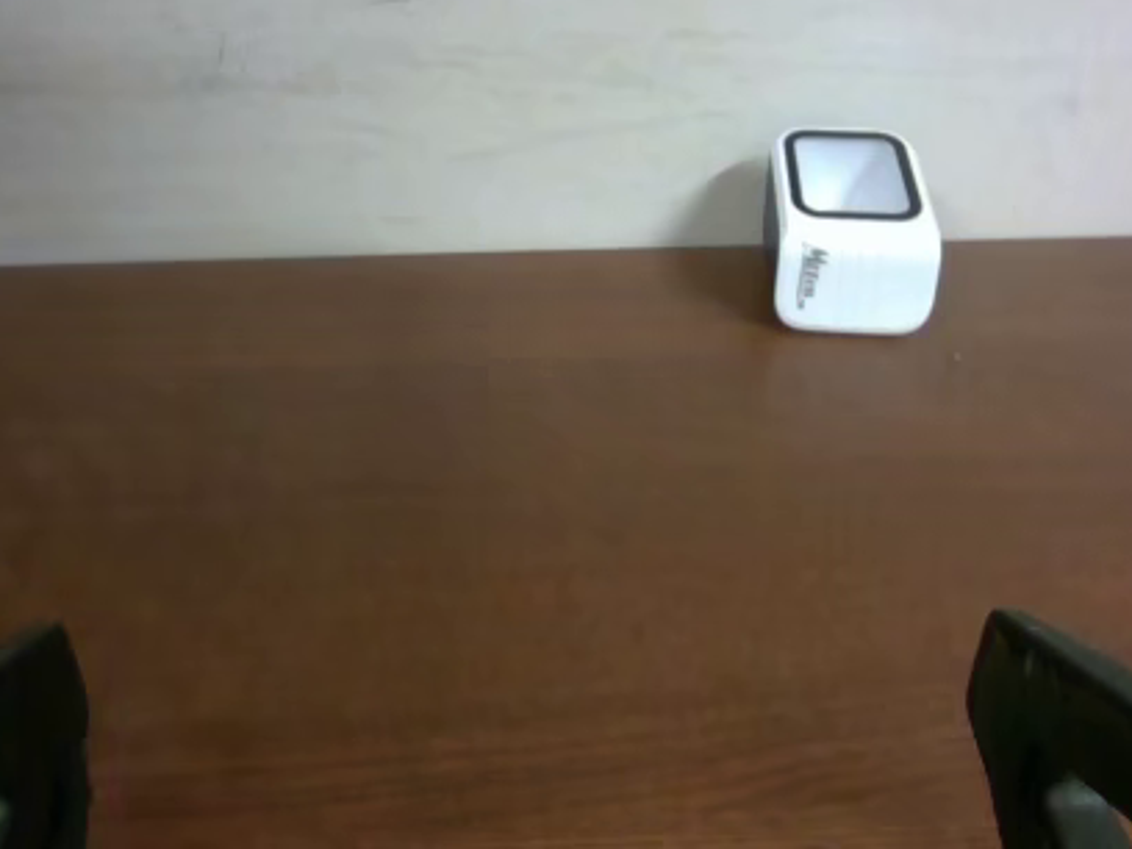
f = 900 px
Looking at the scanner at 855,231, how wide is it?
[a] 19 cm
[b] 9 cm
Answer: [b] 9 cm
